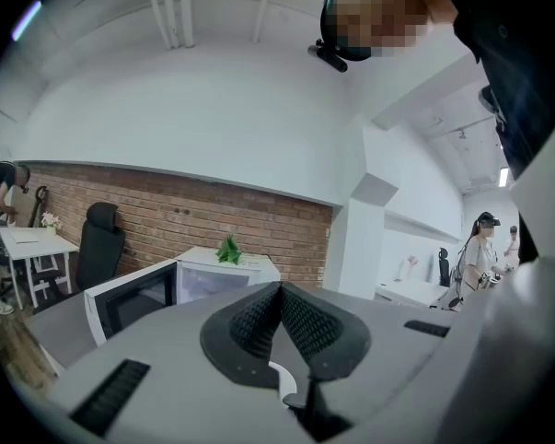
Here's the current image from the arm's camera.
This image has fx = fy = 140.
1. How far does point [305, 344] lie from the point of view of this shot (centimeters)? Round it.
roughly 7 cm
2. I'd like to know the distance between point [168, 193] and the green plant located at [229, 251]. Use centimeters. Round it.
roughly 64 cm
3. need distance point [150, 215] to point [170, 287]
Use centimeters. Round it.
roughly 63 cm
4. Which of the two, point [256, 134] or the green plant located at [229, 251], is further from the camera?
point [256, 134]
